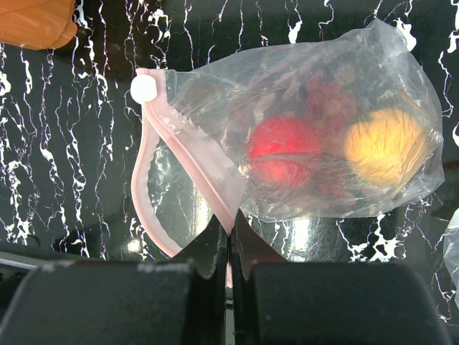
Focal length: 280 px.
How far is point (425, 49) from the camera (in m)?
0.319
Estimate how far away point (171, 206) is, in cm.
43.3
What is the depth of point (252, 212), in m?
0.388
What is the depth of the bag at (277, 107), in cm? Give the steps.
Actual size ~ 22.6 cm
Endpoints: (265, 47), (300, 216)
Apparent size = sqrt((300 - 265)**2 + (216 - 47)**2) = 173 px
Distance from the camera = focal length * actual size / apparent size = 280 * 22.6 / 173 = 36.6 cm
